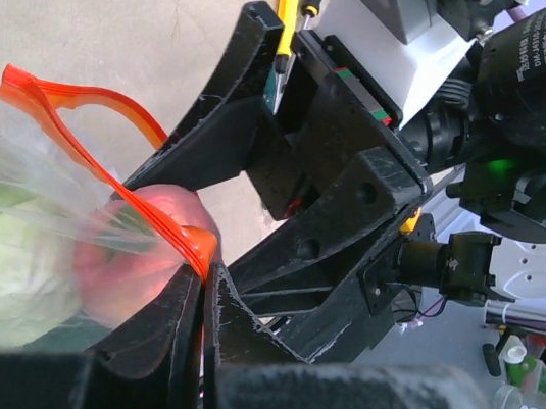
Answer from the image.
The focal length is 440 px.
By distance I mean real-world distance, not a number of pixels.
Give an estimate of the distance between the spot at pixel (526, 246) and the spot at pixel (337, 360). A rough figure will do. 10 inches
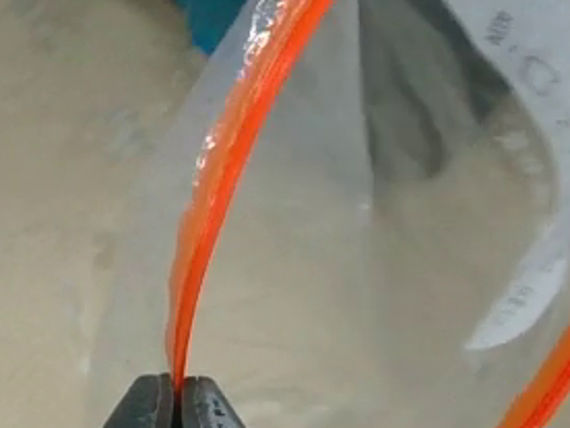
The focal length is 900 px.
Give an estimate of the distance between the spot at pixel (60, 193) and the spot at pixel (106, 410). A rough figure will do. 6 inches
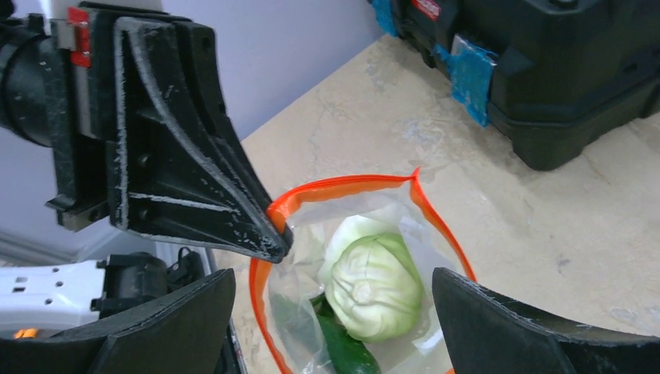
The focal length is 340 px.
Give an estimate of the distance between the spot at pixel (626, 127) and the spot at pixel (401, 198). A rough figure will do. 13 inches
